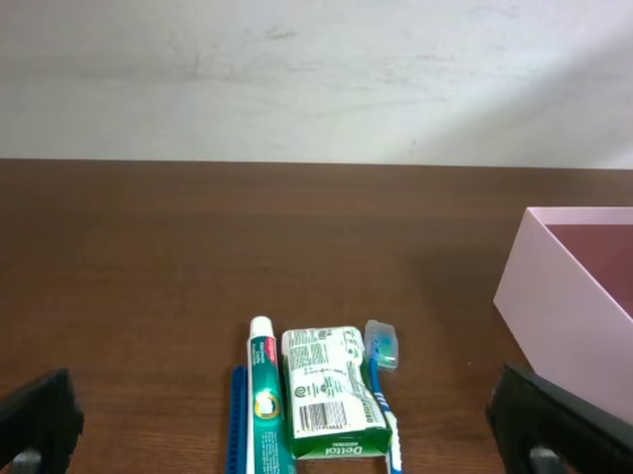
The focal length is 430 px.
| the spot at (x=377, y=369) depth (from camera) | 31 cm |
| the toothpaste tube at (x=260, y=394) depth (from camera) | 26 cm |
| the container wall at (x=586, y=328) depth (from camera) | 26 cm |
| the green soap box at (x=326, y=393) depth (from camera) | 25 cm |
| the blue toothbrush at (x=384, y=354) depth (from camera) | 31 cm |
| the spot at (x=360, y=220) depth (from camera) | 49 cm |
